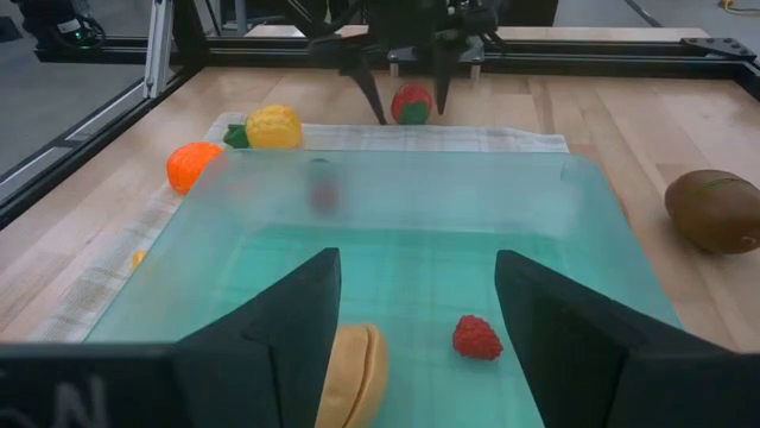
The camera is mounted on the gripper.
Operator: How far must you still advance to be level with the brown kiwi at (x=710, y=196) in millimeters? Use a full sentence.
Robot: Looking down the gripper's axis, the fingertips are behind the brown kiwi at (x=710, y=196) by 152 mm.
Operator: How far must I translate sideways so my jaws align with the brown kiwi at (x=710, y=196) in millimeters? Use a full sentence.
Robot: The lateral shift required before the jaws line up with the brown kiwi at (x=710, y=196) is 216 mm to the right.
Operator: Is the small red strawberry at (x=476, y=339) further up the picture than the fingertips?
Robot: No.
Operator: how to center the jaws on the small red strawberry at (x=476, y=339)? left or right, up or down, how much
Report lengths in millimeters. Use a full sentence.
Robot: Depth aside, aligning with the small red strawberry at (x=476, y=339) needs a move of 43 mm to the right and 83 mm down.
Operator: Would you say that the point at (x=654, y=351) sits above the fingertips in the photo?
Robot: No.
